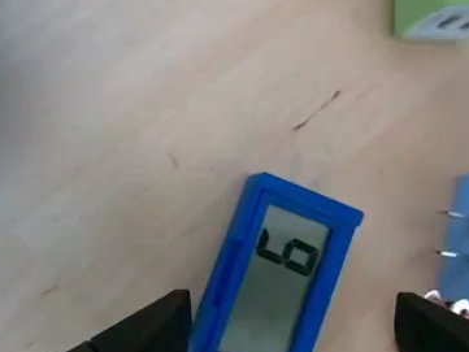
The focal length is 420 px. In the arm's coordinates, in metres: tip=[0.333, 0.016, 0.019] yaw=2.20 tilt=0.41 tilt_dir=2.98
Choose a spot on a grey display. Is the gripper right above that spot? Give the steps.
Grey display: pixel (274, 283)
Where the gripper would land: (266, 294)
Error right in the picture ≈ 0.002 m
Error up in the picture ≈ 0.003 m
Picture right, in the arm's axes = (cos(yaw), sin(yaw)) = (cos(2.20), sin(2.20)) = (-0.589, 0.808)
Picture up, in the arm's axes = (-sin(yaw), cos(yaw)) = (-0.808, -0.589)
Move = error right * picture right + error up * picture up = 0.002 * (-0.589, 0.808) + 0.003 * (-0.808, -0.589) = (-0.004, 0.000) m
Goal = tip + move = (0.333, 0.016) + (-0.004, 0.000) = (0.329, 0.016) m
Distance to move = sqrt((-0.004)^2 + 0.000^2) = 0.004 m
Lined up (within 0.02 m)? 0.004 < 0.02, so yes
